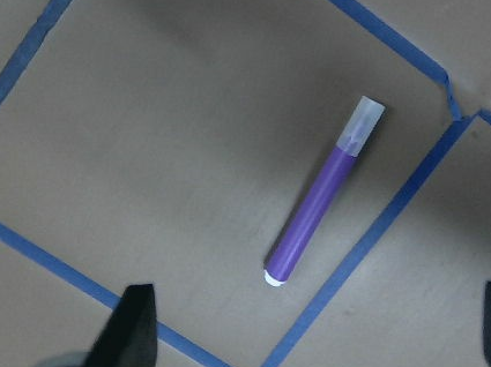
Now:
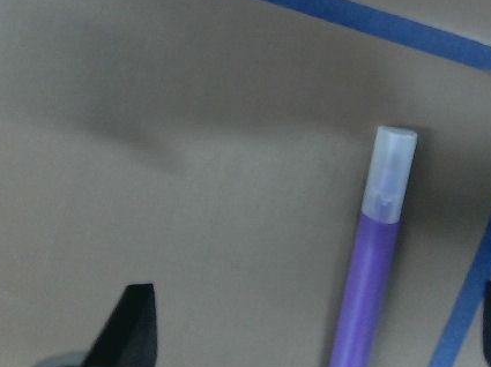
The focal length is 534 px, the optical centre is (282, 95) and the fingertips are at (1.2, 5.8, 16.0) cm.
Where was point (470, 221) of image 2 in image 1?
[397, 174]
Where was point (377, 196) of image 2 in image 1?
[349, 137]
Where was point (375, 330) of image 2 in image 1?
[319, 222]
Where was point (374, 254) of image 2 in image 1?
[336, 172]
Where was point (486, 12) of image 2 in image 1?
[449, 47]
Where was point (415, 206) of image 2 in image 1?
[368, 152]
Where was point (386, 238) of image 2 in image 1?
[346, 165]
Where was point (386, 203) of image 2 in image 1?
[353, 142]
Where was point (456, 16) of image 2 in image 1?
[431, 44]
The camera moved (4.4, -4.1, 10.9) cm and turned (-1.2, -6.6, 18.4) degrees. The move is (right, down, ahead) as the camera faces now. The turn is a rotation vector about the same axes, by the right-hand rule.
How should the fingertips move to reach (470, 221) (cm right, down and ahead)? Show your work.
In image 1: (397, 174)
Lens distortion: small
With the camera's turn undone = (397, 174) rotated by (1.2, 6.6, -18.4) degrees = (480, 114)
Parallax in y = 114 - 221 = -107 px
Pixels from centre = 114 - 95 = 19 px
Depth = (focal length * move down - pixels from centre * move ahead) / parallax = (534 * (-4.1) - 19 * 10.9) / (-107) = (-2189.4 - 207.1) / (-107) = -2396.5 / (-107) = 22.4 cm
Right of the camera = (x - centre x) * depth / focal length = (470 - 282) * 22.4 / 534 = 7.9 cm
Down from the camera = (y - centre y) * depth / focal length = (221 - 95) * 22.4 / 534 = 5.3 cm
From the fingertips = (right, down, depth) - fingertips = (7.9, 5.3, 22.4) - (1.2, 5.8, 16.0) = (6.7, -0.5, 6.4) cm
Is that point where the fingertips would close? no
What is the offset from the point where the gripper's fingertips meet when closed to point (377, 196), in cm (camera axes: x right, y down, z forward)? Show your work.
In image 1: (349, 137)
Lens distortion: small
With the camera's turn undone = (349, 137) rotated by (1.2, 6.6, -18.4) degrees = (420, 93)
Parallax in y = 93 - 196 = -103 px
Pixels from centre = 93 - 95 = -2 px
Depth = (focal length * move down - pixels from centre * move ahead) / parallax = (534 * (-4.1) - (-2) * 10.9) / (-103) = (-2189.4 - (-21.8)) / (-103) = -2167.6 / (-103) = 21.0 cm
Right of the camera = (x - centre x) * depth / focal length = (377 - 282) * 21.0 / 534 = 3.7 cm
Down from the camera = (y - centre y) * depth / focal length = (196 - 95) * 21.0 / 534 = 4.0 cm
From the fingertips = (right, down, depth) - fingertips = (3.7, 4.0, 21.0) - (1.2, 5.8, 16.0) = (2.5, -1.8, 5.0) cm
Is that point where the fingertips would close? no
